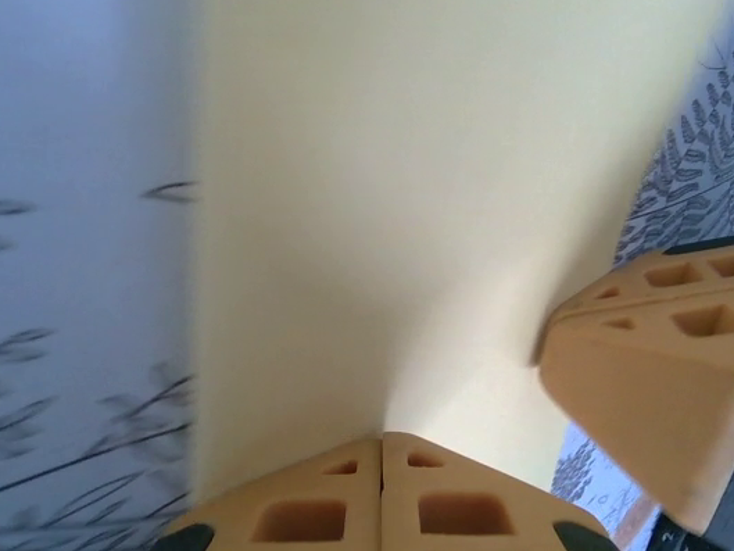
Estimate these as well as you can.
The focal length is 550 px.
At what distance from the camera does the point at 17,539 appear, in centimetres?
6.0 cm

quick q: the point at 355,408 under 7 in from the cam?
yep

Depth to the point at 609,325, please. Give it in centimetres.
10.6 cm

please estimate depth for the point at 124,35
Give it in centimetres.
4.7 cm

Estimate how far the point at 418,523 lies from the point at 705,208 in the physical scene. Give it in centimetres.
12.6 cm

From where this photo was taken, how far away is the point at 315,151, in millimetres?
64 mm

